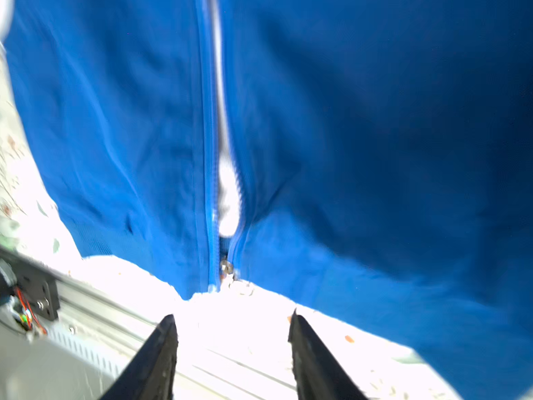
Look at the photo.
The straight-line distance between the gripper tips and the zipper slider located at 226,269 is 8.9 cm.
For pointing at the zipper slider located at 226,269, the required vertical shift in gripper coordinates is down.
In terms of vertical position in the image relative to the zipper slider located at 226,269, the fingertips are further down.
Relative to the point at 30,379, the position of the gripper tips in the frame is higher.
